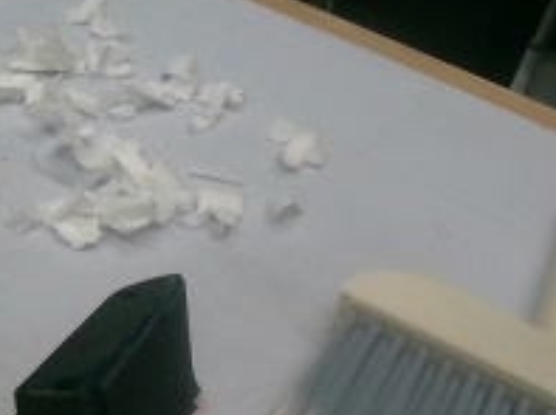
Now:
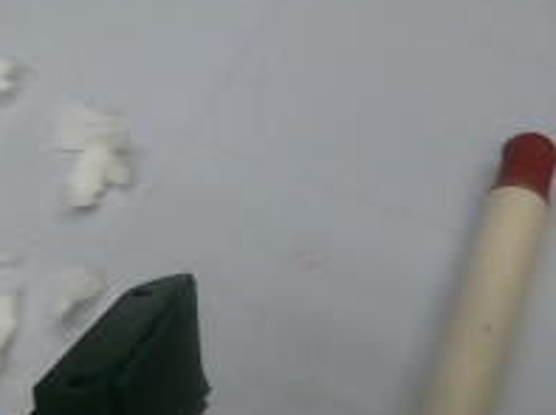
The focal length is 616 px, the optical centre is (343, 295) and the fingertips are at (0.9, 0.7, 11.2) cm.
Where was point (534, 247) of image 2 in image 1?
out of view
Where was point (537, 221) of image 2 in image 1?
out of view
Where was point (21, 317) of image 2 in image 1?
[245, 211]
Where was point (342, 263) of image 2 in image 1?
[469, 238]
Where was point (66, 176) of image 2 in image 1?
[277, 151]
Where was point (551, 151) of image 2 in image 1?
out of view
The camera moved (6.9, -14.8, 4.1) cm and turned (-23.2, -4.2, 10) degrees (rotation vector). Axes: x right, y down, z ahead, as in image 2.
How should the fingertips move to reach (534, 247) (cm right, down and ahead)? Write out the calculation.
Same point in image 1: out of view, so can't triangulate
Depth by eye: about 22.2 cm
Right of the camera = (x - centre x) * depth / focal length = (534 - 343) * 22.2 / 616 = 6.9 cm
Down from the camera = (y - centre y) * depth / focal length = (247 - 295) * 22.2 / 616 = -1.7 cm
Offset = (right, down, depth) - fingertips = (6.9, -1.7, 22.2) - (0.9, 0.7, 11.2) = (6.0, -2.4, 11.0) cm
Between the fingers? no
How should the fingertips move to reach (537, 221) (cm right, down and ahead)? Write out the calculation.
Same point in image 1: out of view, so can't triangulate
Depth by eye: about 22.3 cm
Right of the camera = (x - centre x) * depth / focal length = (537 - 343) * 22.3 / 616 = 7.0 cm
Down from the camera = (y - centre y) * depth / focal length = (221 - 295) * 22.3 / 616 = -2.7 cm
Offset = (right, down, depth) - fingertips = (7.0, -2.7, 22.3) - (0.9, 0.7, 11.2) = (6.1, -3.4, 11.1) cm
Between the fingers? no
